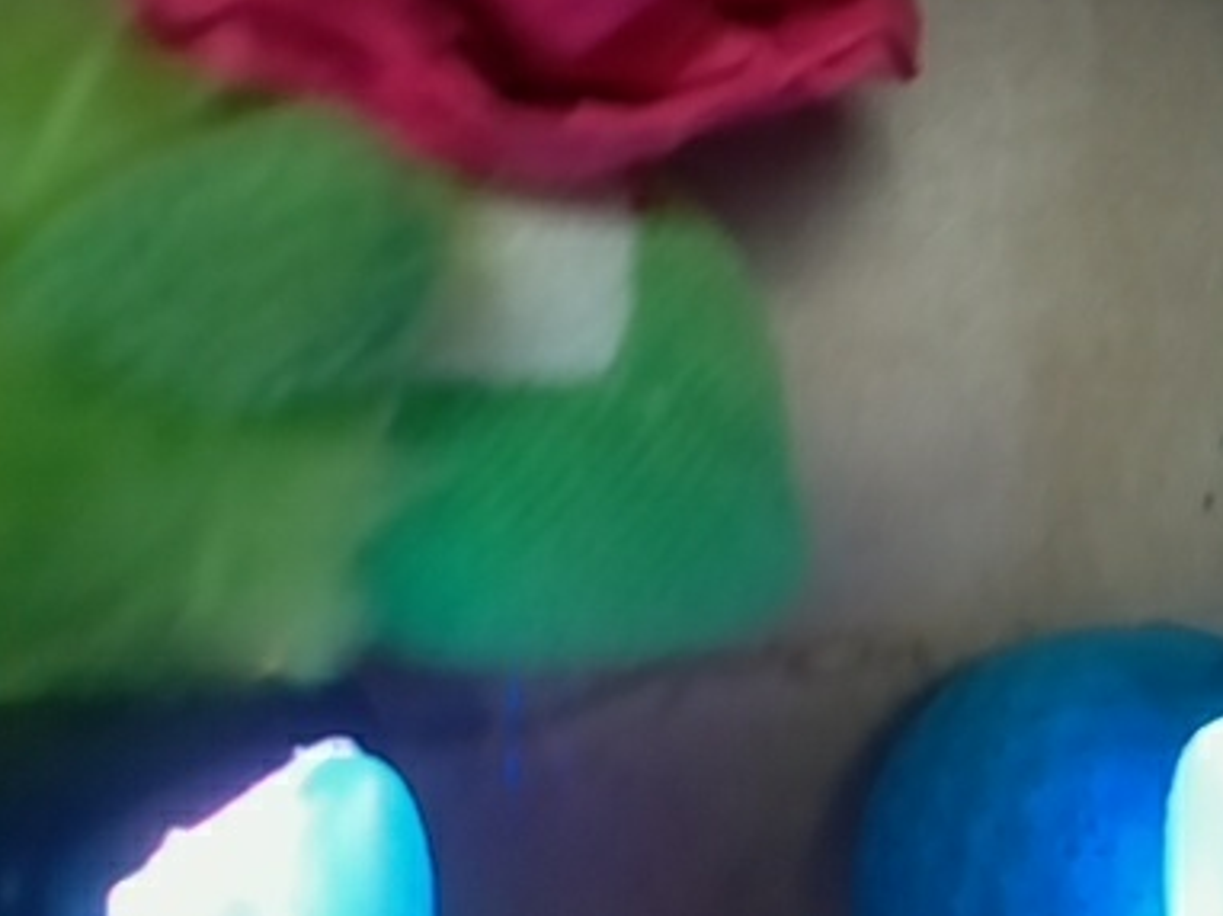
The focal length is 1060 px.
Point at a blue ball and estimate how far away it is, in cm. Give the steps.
Position in the image: (1010, 847)
Edges: (856, 870), (1160, 874)
Size in the image = sqrt((1160 - 856)**2 + (874 - 870)**2) = 304 px
Actual size ~ 2.4 cm
Depth = focal length * actual size / size in the image = 1060 * 2.4 / 304 = 8.4 cm
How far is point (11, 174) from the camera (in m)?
0.037
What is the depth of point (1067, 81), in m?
0.093
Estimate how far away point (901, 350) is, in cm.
9.1
